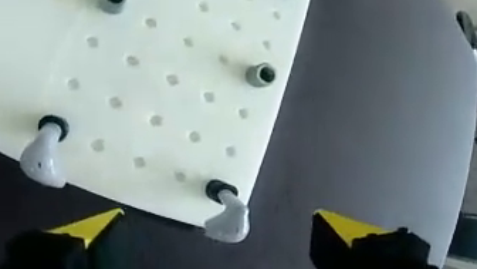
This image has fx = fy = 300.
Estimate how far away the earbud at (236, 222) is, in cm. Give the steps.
Physical size ~ 1.4 cm
Edge pixels: (217, 213), (249, 229)
Apparent size = sqrt((249 - 217)**2 + (229 - 213)**2) = 36 px
Distance from the camera = focal length * physical size / apparent size = 300 * 1.4 / 36 = 11.7 cm
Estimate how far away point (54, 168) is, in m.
0.08
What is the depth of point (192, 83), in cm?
14.1
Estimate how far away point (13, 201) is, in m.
0.10
